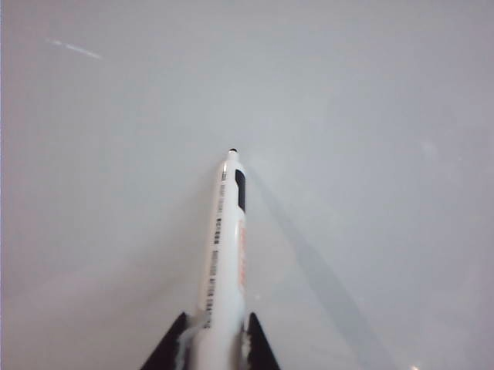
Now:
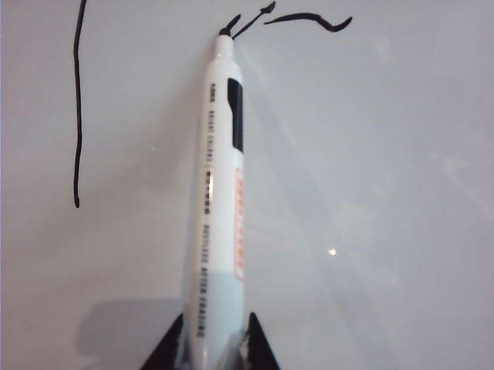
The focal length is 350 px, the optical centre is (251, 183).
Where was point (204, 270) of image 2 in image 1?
moved
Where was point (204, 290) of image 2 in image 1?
moved
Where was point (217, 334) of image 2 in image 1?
moved
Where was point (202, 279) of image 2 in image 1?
moved
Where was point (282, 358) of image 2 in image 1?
out of view
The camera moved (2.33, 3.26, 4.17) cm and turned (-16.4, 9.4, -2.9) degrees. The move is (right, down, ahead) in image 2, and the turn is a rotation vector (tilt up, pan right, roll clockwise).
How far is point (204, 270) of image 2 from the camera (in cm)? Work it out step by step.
Same point in image 1: it moved, so can't triangulate
Depth ≈ 9.6 cm
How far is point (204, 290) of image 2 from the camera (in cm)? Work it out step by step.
Same point in image 1: it moved, so can't triangulate
Depth ≈ 9.3 cm
